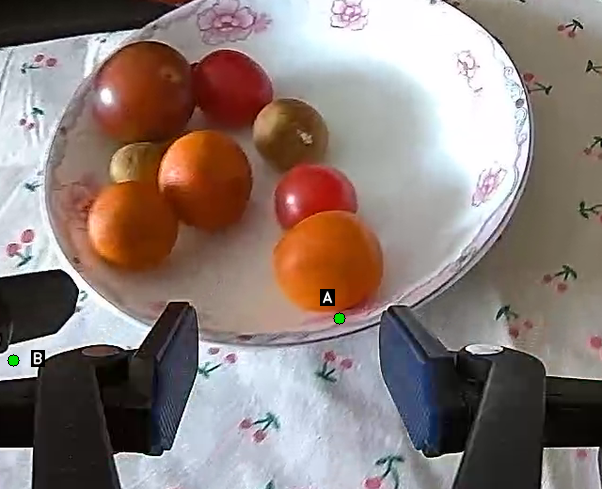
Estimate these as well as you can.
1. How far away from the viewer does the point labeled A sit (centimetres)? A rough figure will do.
approximately 21 cm
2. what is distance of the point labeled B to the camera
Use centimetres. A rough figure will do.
approximately 24 cm
